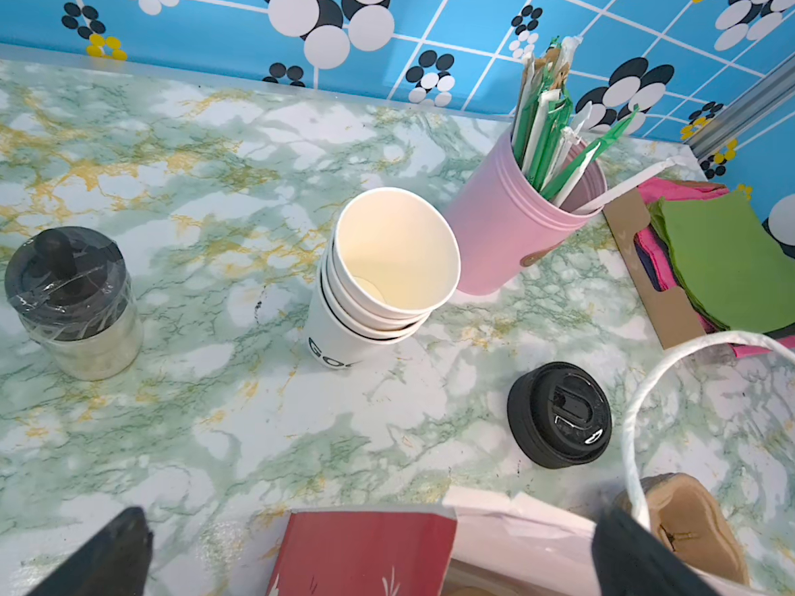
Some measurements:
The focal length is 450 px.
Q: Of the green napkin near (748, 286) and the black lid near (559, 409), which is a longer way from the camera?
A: green napkin
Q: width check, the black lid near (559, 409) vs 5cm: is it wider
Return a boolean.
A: true
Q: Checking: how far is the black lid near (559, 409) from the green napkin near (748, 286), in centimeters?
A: 36.3
